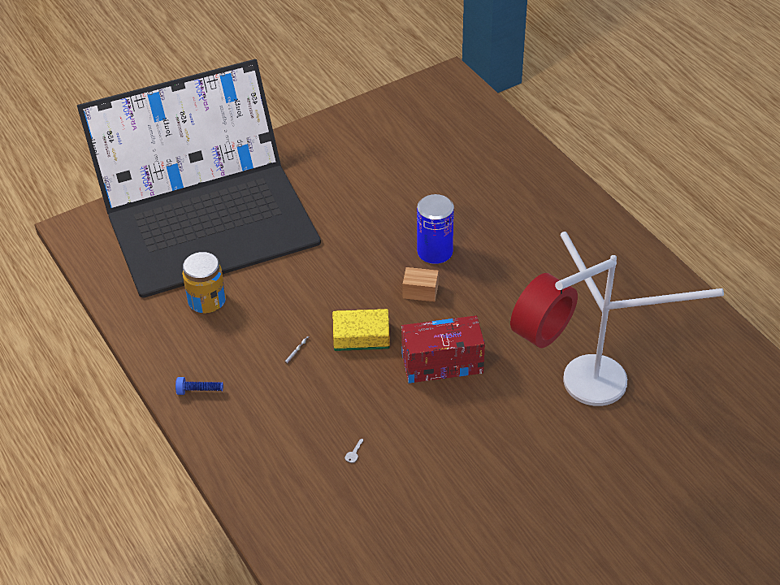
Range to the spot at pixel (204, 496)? I'd say 6.9 ft.
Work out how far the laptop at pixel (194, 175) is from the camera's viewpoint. The laptop at pixel (194, 175) sits about 8.4 ft away.
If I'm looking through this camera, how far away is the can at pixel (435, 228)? About 7.8 ft.
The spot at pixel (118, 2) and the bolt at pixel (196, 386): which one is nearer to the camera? The bolt at pixel (196, 386), by the look of it.
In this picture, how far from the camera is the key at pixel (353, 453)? I'd say 7.1 ft.
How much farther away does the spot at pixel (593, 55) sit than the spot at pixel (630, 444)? 7.0 ft farther.
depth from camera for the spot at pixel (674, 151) 13.0 ft or so.
